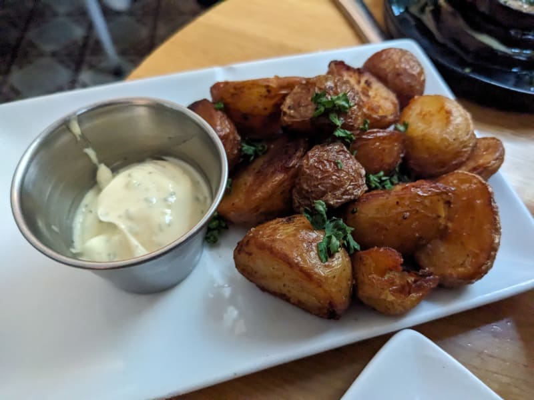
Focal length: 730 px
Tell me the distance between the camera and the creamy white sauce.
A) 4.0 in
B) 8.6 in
B) 8.6 in
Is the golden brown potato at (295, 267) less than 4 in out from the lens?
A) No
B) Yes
A) No
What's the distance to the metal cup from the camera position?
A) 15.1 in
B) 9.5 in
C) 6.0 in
B) 9.5 in
